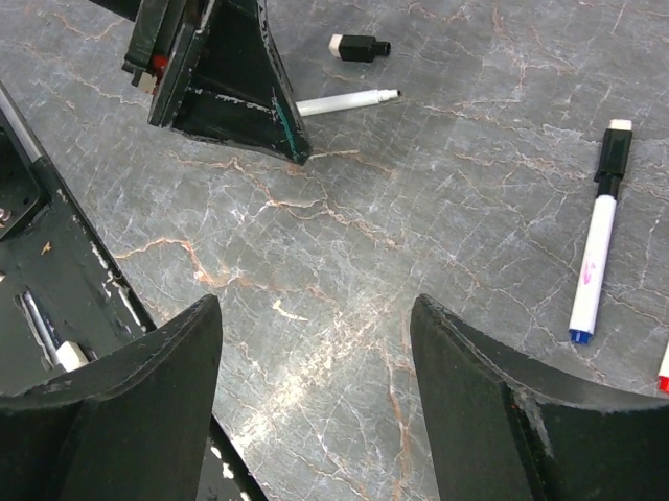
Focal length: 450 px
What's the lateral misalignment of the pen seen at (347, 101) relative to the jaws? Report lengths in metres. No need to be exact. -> Approximately 0.02 m to the right.
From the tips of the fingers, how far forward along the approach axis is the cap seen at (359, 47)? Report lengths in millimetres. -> Still 208 mm.
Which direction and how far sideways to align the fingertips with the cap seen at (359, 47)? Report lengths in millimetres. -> It's 26 mm to the right.
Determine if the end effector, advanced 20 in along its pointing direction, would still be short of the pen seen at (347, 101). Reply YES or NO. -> NO.
